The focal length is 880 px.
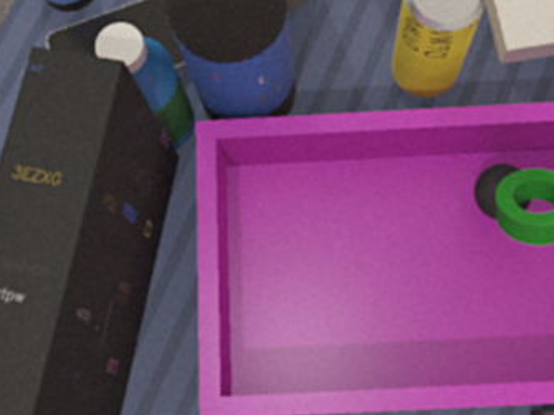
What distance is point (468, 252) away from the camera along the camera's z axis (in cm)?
65.7

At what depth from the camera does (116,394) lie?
62.2cm

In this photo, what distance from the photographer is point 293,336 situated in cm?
65.0

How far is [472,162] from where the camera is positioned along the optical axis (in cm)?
67.2

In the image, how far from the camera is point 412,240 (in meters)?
0.661

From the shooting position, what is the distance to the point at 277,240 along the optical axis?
0.667 metres

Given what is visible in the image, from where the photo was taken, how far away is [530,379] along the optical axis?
2.080ft

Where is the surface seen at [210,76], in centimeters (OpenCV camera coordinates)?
(-4.3, -8.6, 57.2)

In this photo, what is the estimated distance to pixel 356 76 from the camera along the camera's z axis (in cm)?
69.6

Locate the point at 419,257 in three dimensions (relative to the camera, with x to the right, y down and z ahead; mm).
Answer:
(106, 37, 658)

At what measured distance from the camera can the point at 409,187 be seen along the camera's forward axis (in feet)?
2.199
